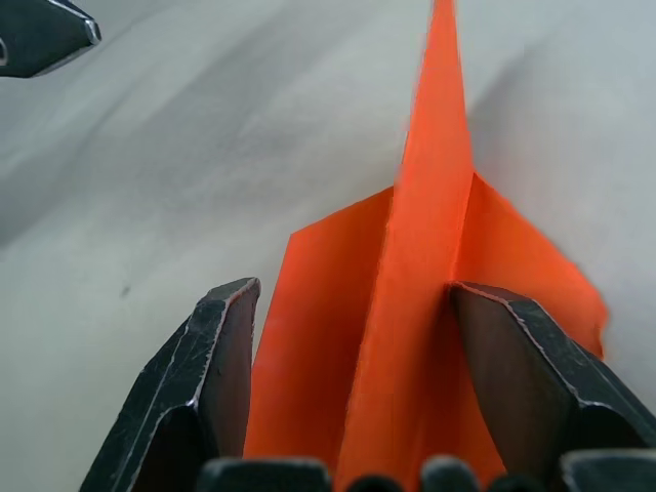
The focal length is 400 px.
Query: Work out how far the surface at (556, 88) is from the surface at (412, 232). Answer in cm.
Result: 7.5 centimetres
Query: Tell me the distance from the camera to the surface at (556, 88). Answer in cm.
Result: 11.8 centimetres
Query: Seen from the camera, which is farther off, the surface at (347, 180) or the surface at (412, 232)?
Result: the surface at (347, 180)
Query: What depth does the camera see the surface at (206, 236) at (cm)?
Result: 15.1 centimetres
